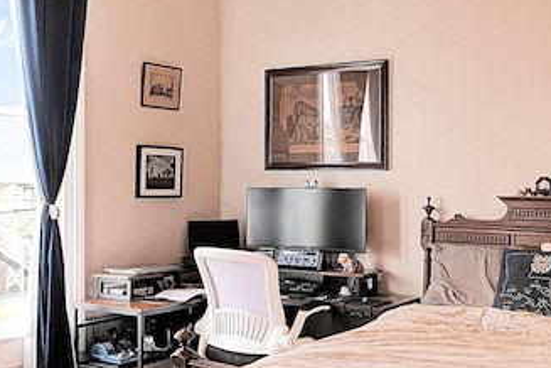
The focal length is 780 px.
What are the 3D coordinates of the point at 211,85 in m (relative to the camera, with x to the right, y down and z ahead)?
(-0.43, -0.66, 5.32)

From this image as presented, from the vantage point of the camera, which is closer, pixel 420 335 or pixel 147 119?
pixel 420 335

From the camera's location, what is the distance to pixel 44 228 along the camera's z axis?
158 inches

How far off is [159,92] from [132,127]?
319 mm

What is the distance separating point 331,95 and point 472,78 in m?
0.90

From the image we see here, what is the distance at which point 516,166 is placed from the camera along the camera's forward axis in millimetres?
4244

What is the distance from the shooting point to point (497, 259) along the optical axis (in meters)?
4.07

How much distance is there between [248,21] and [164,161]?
1136 millimetres

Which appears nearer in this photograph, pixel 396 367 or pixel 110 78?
pixel 396 367

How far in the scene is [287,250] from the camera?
190 inches

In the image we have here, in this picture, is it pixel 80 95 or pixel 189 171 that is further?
pixel 189 171

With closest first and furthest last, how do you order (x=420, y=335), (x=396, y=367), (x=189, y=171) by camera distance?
(x=396, y=367)
(x=420, y=335)
(x=189, y=171)

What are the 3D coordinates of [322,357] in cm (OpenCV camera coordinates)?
(18, 66, 297)

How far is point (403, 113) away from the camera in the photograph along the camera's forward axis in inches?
182

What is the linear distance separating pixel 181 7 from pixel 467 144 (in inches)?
78.7

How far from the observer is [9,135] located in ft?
13.3

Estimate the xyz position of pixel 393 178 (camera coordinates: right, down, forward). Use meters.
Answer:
(0.70, -0.03, 4.65)

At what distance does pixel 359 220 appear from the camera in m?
4.57

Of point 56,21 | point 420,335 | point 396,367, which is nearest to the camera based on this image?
point 396,367

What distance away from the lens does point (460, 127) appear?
4.43 meters

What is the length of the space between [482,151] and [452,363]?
1.75 m

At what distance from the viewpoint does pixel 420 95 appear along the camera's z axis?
4.57 meters

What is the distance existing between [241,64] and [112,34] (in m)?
1.05
